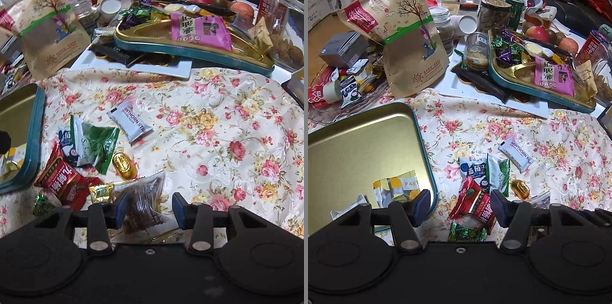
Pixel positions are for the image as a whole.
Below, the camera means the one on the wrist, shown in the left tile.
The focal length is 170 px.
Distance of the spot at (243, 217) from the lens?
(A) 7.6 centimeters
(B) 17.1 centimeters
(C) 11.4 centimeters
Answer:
(A)
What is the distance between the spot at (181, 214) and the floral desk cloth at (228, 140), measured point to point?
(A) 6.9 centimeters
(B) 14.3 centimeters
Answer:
(B)
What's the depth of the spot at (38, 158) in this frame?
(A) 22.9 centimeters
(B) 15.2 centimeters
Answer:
(A)
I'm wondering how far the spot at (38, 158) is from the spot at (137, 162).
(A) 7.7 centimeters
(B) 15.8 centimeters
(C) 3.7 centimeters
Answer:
(B)
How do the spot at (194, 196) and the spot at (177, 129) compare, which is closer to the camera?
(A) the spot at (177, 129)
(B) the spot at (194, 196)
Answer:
(B)
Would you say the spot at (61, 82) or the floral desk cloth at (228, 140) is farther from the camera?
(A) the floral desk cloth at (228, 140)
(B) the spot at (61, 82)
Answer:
(B)
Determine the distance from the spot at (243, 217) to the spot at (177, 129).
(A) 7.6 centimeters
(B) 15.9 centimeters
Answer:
(B)
